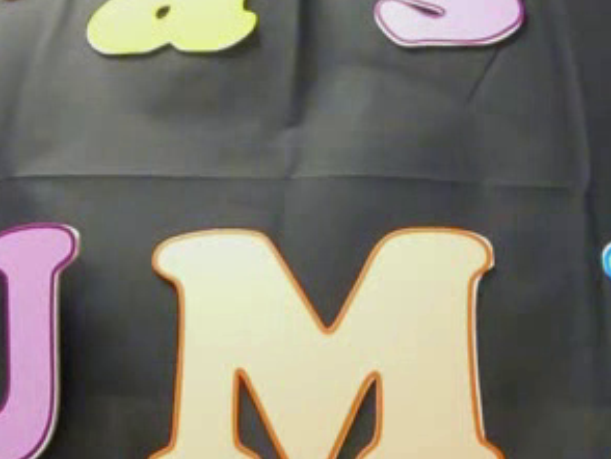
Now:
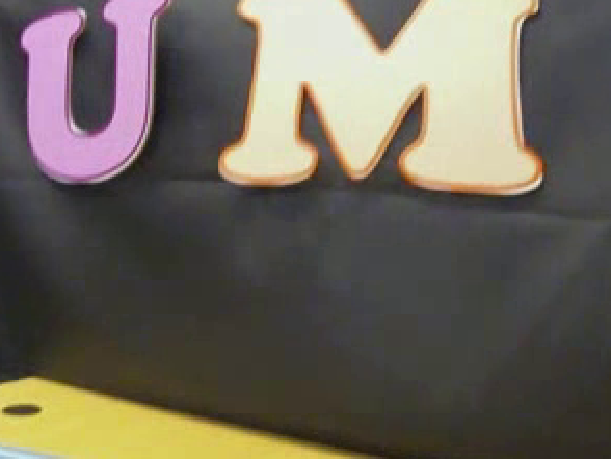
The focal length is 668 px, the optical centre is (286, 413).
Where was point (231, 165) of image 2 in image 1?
out of view
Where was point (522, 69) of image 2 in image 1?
[479, 344]
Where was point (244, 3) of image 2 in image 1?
[160, 254]
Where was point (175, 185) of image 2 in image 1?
out of view
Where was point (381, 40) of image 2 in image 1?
[324, 313]
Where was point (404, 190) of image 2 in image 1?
out of view
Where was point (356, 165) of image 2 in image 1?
out of view
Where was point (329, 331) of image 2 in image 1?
out of view
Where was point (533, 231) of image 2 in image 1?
out of view
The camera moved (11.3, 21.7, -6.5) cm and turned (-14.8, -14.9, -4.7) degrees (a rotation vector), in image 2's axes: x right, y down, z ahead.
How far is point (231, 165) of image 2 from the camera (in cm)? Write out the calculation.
Same point in image 1: out of view, so can't triangulate
Depth ~ 77.0 cm
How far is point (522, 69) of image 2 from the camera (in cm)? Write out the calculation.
Same point in image 1: (479, 344)
Lens distortion: too large to triangulate
Depth ~ 61.7 cm
